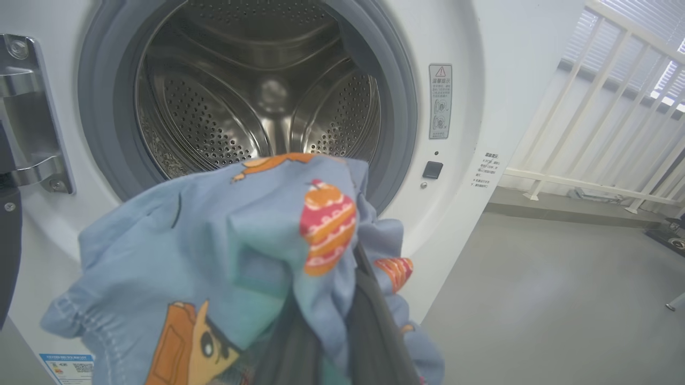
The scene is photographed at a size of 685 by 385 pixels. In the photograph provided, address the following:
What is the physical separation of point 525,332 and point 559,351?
8.7 centimetres

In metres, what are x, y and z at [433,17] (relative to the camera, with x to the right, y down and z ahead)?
(0.081, -0.151, 0.230)

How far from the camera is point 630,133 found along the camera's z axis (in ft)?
4.257

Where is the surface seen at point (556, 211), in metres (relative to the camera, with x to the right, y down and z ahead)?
(1.107, 0.125, 1.335)

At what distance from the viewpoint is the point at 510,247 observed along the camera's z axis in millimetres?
1050

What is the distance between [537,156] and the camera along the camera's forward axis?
1329 millimetres

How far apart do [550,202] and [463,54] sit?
155.5cm

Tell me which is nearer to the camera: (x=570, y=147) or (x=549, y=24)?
(x=549, y=24)

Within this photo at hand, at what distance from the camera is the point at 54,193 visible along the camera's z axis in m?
0.235

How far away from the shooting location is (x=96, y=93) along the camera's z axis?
20.4cm

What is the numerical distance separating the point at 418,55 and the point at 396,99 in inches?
1.72

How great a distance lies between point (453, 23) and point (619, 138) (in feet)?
5.631

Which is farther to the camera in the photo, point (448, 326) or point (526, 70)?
point (448, 326)

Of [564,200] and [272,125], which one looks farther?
[564,200]

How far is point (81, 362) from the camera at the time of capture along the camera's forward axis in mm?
344

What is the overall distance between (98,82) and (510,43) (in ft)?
1.180

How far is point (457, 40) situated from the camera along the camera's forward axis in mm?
244

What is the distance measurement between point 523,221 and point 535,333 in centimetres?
70.8

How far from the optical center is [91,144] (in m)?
0.222

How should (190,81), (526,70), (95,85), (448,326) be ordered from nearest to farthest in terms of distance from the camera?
(95,85) < (526,70) < (190,81) < (448,326)

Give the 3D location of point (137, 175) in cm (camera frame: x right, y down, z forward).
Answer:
(-20.2, -1.2, 25.6)

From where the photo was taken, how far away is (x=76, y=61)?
0.625 feet

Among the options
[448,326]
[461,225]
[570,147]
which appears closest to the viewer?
[461,225]
